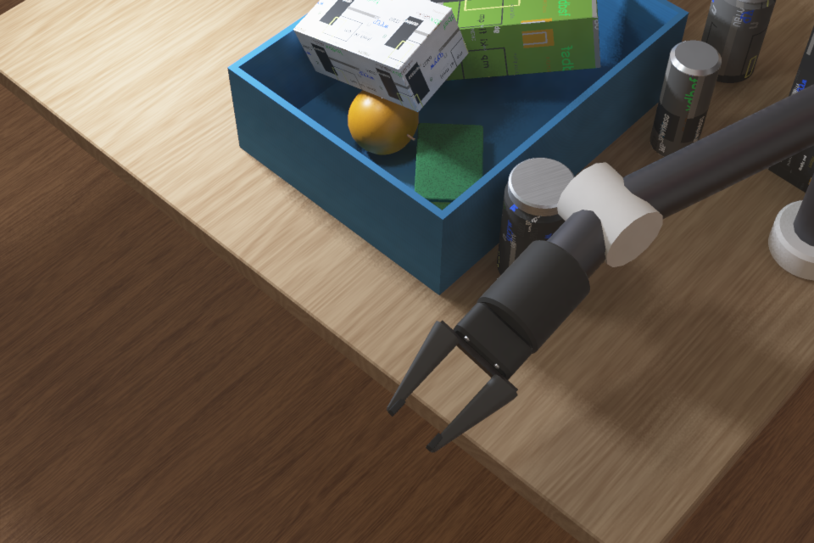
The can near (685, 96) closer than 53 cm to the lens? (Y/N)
N
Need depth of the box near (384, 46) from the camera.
about 120 cm
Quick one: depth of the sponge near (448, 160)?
about 128 cm
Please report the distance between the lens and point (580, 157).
about 129 cm
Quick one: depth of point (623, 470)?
about 109 cm
